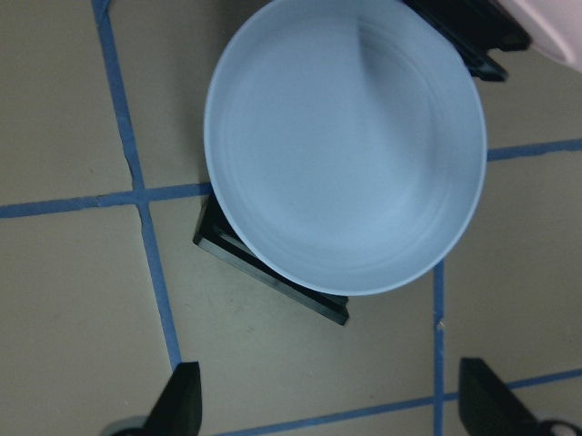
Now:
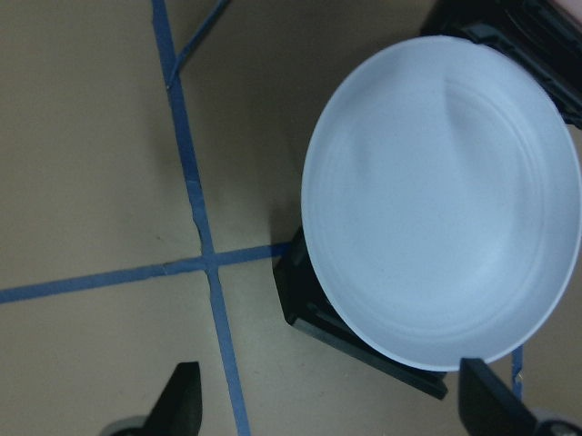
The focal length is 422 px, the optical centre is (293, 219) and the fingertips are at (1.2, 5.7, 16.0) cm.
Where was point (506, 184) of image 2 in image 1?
[418, 132]
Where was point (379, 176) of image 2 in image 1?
[292, 116]
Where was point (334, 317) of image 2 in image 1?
[242, 244]
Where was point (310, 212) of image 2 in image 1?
[217, 142]
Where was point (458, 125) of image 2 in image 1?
[372, 72]
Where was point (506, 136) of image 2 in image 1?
[419, 86]
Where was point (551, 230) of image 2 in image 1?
[458, 177]
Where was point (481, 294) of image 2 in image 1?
[389, 232]
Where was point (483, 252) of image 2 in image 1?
[393, 193]
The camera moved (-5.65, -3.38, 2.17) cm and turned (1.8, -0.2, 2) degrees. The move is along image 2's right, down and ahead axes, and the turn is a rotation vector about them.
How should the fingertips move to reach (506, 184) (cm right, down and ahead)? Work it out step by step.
Same point in image 1: (418, 132)
Lens distortion: small
Without the rotation = (418, 132) rotated by (-1.8, 0.2, -2) degrees = (416, 141)
Disparity in x = 416 - 506 = -90 px
Pixels from centre = 416 - 293 = 123 px
Depth = (focal length × move right - pixels from centre × move ahead) / disparity = (422 × (-5.65) - 123 × 2.17) / (-90) = (-2384.3 - 266.91) / (-90) = -2651.21 / (-90) = 29.5 cm
Right of the camera = (x - centre x) × depth / focal length = (506 - 293) × 29.5 / 422 = 14.9 cm
Down from the camera = (y - centre y) × depth / focal length = (184 - 219) × 29.5 / 422 = -2.4 cm
From the fingertips = (right, down, depth) - fingertips = (14.9, -2.4, 29.5) - (1.2, 5.7, 16.0) = (13.7, -8.1, 13.5) cm
Between the fingers? no
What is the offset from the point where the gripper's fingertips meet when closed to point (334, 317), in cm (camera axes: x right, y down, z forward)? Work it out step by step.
Same point in image 1: (242, 244)
Lens distortion: small
Without the rotation = (242, 244) rotated by (-1.8, 0.2, -2) degrees = (245, 259)
Disparity in x = 245 - 334 = -89 px
Pixels from centre = 245 - 293 = -48 px
Depth = (focal length × move right - pixels from centre × move ahead) / disparity = (422 × (-5.65) - (-48) × 2.17) / (-89) = (-2384.3 - (-104.16)) / (-89) = -2280.14 / (-89) = 25.6 cm
Right of the camera = (x - centre x) × depth / focal length = (334 - 293) × 25.6 / 422 = 2.5 cm
Down from the camera = (y - centre y) × depth / focal length = (317 - 219) × 25.6 / 422 = 5.9 cm
From the fingertips = (right, down, depth) - fingertips = (2.5, 5.9, 25.6) - (1.2, 5.7, 16.0) = (1.3, 0.2, 9.6) cm
Between the fingers? no
